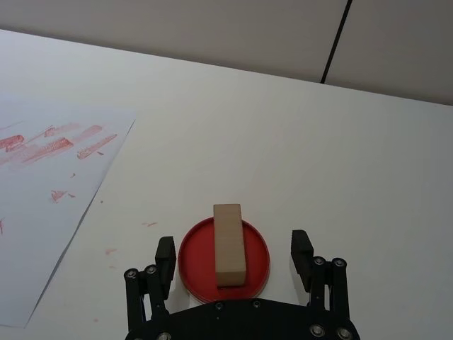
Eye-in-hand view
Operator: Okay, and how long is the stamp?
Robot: Roughly 52 millimeters.
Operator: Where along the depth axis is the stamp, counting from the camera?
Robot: Roughly 175 millimeters.
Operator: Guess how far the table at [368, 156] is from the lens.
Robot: Roughly 262 millimeters.
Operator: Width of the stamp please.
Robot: Roughly 17 millimeters.
